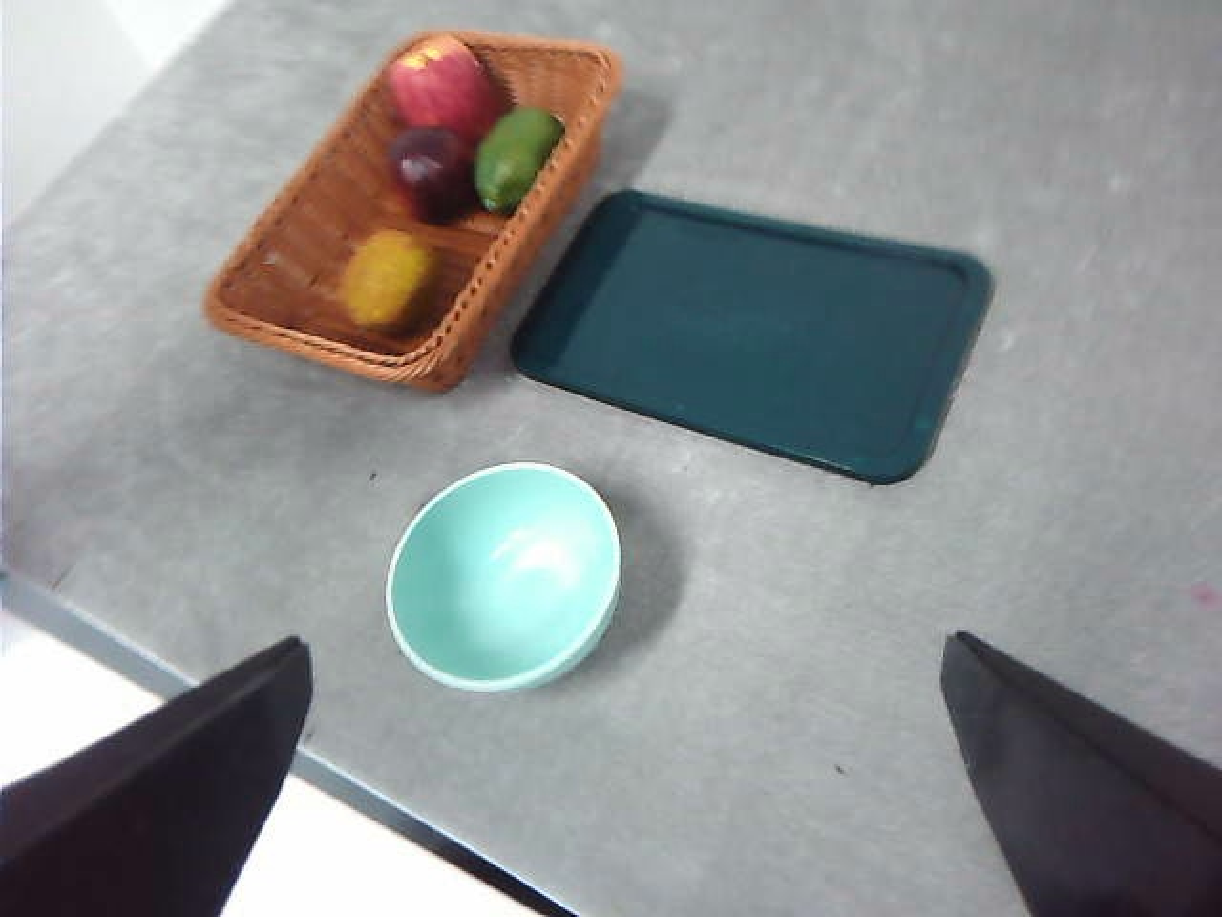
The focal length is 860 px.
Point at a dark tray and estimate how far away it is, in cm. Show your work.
Position in the image: (755, 331)
Opposite edges: (558, 262), (959, 381)
Span in the image = sqrt((959 - 558)^2 + (381 - 262)^2) = 418 px
True span ≈ 27.1 cm
Depth = focal length * true span / span in the image = 860 * 27.1 / 418 = 55.8 cm
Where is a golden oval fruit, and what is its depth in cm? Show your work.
Position in the image: (386, 277)
Opposite edges: (363, 325), (409, 233)
Span in the image = sqrt((409 - 363)^2 + (325 - 233)^2) = 103 px
True span ≈ 6.5 cm
Depth = focal length * true span / span in the image = 860 * 6.5 / 103 = 54.3 cm
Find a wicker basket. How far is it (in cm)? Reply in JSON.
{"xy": [289, 268], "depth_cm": 59.9}
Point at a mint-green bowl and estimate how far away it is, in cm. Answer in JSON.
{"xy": [506, 575], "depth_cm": 48.0}
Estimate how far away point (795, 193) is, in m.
0.581
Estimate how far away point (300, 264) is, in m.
0.604
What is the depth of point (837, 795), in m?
0.391
